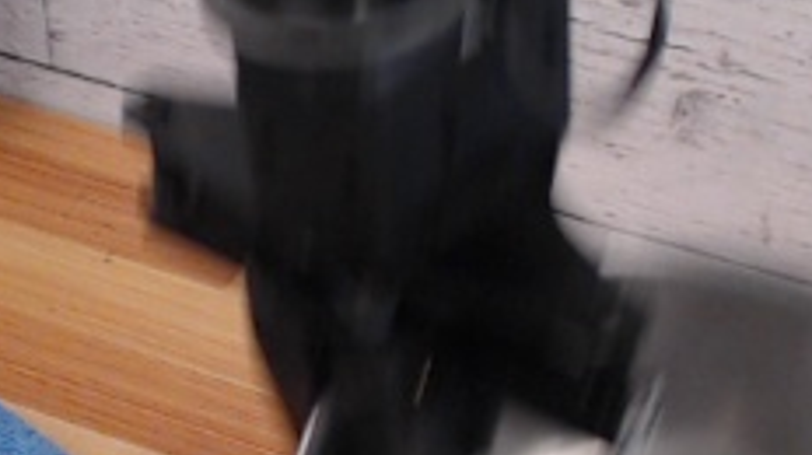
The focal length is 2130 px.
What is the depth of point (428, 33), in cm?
29.1
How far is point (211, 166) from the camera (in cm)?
34.4
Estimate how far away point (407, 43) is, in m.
0.29
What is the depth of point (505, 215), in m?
0.33
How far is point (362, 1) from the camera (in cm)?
28.9
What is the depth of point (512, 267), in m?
0.32
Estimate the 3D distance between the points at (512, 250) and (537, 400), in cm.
2.4
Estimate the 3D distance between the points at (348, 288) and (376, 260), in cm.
2.5
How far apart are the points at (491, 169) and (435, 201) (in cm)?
1.3
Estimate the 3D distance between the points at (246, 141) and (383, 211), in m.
0.04
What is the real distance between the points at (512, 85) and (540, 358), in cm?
4.2
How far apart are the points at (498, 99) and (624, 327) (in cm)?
4.2
